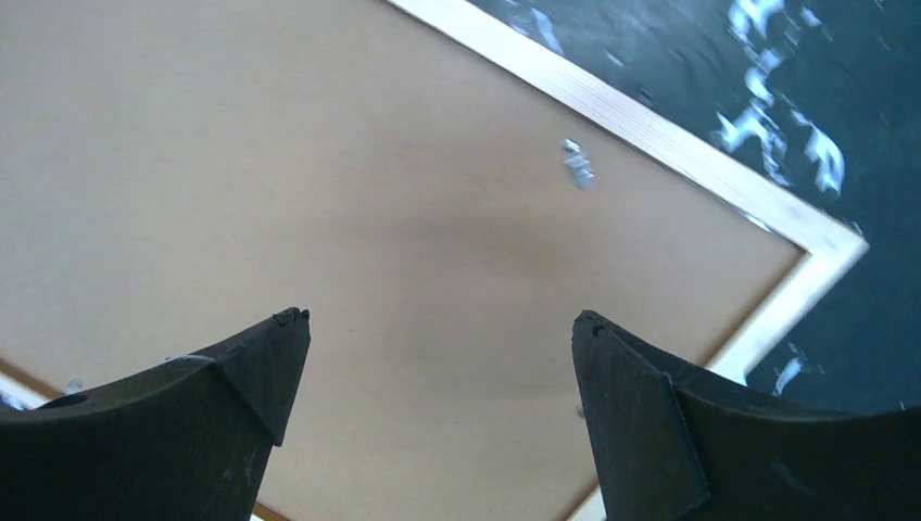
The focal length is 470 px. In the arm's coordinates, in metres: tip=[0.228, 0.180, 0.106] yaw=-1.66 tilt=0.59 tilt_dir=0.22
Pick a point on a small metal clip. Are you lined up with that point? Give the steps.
Small metal clip: pixel (577, 163)
Spot straight below the gripper: (477, 247)
Offset right in the picture ≈ 0.045 m
Offset up in the picture ≈ 0.041 m
Picture right, in the arm's axes = (cos(yaw), sin(yaw)) = (cos(-1.66), sin(-1.66)) = (-0.089, -0.996)
Picture up, in the arm's axes = (-sin(yaw), cos(yaw)) = (0.996, -0.089)
Move = offset right · picture right + offset up · picture up = 0.045 · (-0.089, -0.996) + 0.041 · (0.996, -0.089) = (0.037, -0.048) m
Target = tip + move = (0.228, 0.180) + (0.037, -0.048) = (0.265, 0.132) m
Distance to move = √(0.037² + (-0.048)²) = 0.061 m
Lined up (within 0.02 m)? 0.061 ≥ 0.02, so no
